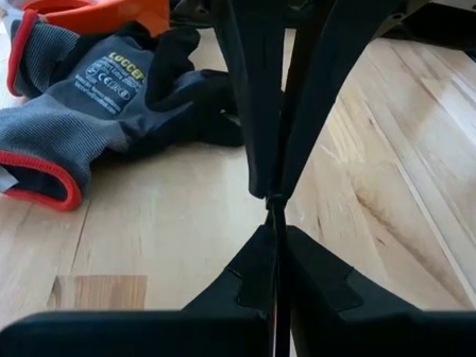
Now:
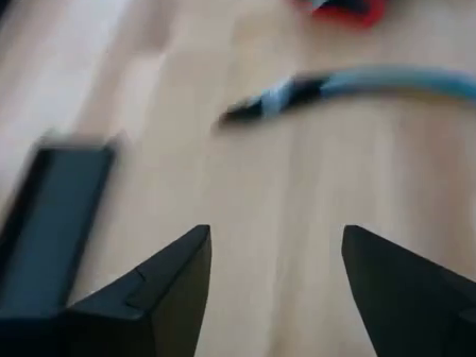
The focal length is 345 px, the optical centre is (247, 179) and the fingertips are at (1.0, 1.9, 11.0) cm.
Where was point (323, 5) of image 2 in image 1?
[11, 189]
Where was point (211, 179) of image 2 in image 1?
out of view
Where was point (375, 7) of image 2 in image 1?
[68, 194]
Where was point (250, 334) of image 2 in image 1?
out of view
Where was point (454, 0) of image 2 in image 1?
[171, 177]
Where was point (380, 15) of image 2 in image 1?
[80, 199]
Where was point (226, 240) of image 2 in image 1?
out of view
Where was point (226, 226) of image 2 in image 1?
out of view
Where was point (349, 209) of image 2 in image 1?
out of view
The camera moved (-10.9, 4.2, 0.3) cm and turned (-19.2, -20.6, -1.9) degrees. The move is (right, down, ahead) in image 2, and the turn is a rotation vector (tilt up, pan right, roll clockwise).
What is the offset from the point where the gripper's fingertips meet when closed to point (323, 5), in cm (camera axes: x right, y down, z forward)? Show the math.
Match in image 1: (11, 189)
Lens distortion: small
Without the rotation = (11, 189) rotated by (19.2, 20.6, 1.9) degrees = (158, 71)
Disparity in x = 158 − 323 = -165 px
Pixels from centre = 158 − 247 = -89 px
Depth = (focal length × move right − pixels from centre × move ahead) ÷ disparity = (345 × (-10.9) − (-89) × 0.3) ÷ (-165) = (-3760.5 − (-26.7)) ÷ (-165) = -3733.8 ÷ (-165) = 22.6 cm
Right of the camera = (x − centre x) × depth ÷ focal length = (323 − 247) × 22.6 ÷ 345 = 5.0 cm
Down from the camera = (y − centre y) × depth ÷ focal length = (5 − 179) × 22.6 ÷ 345 = -11.4 cm
Offset = (right, down, depth) − fingertips = (5.0, -11.4, 22.6) − (1.0, 1.9, 11.0) = (4.0, -13.3, 11.6) cm
Between the fingers? no
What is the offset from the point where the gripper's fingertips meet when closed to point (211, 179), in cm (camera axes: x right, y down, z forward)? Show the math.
Match in image 1: out of view, so can't triangulate
Depth by eye ≈ 19.8 cm
Right of the camera = (x − centre x) × depth ÷ focal length = (211 − 247) × 19.8 ÷ 345 = -2.1 cm
Down from the camera = (y − centre y) × depth ÷ focal length = (179 − 179) × 19.8 ÷ 345 = 0.0 cm
Offset = (right, down, depth) − fingertips = (-2.1, 0.0, 19.8) − (1.0, 1.9, 11.0) = (-3.1, -1.9, 8.8) cm
Between the fingers? no
